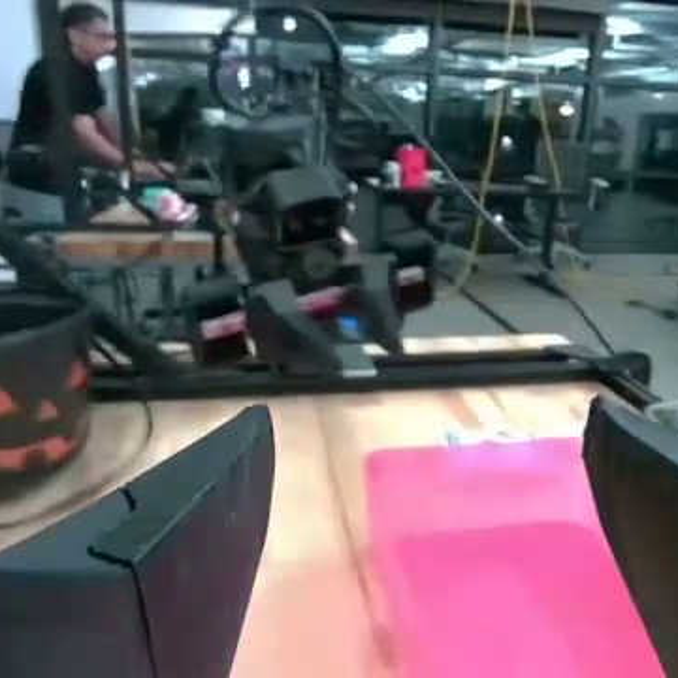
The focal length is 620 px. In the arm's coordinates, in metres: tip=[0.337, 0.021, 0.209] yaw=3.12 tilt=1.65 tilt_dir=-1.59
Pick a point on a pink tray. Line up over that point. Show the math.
Pink tray: at (511, 605)
Spot straight below the gripper: below the image
Gap right in the image ≈ 0.066 m
Gap up in the image ≈ 0.220 m
Image right, in the arm's axes = (cos(yaw), sin(yaw)) = (cos(3.12), sin(3.12)) = (-1.000, 0.022)
Image up, in the arm's axes = (-sin(yaw), cos(yaw)) = (-0.022, -1.000)
Move = gap right · image right + gap up · image up = 0.066 · (-1.000, 0.022) + 0.220 · (-0.022, -1.000) = (-0.071, -0.219) m
Goal = tip + move = (0.337, 0.021) + (-0.071, -0.219) = (0.266, -0.198) m
Length of the move = √((-0.071)² + (-0.219)²) = 0.230 m
Lined up to begin with (within 0.02 m)? 0.230 ≥ 0.02, so no
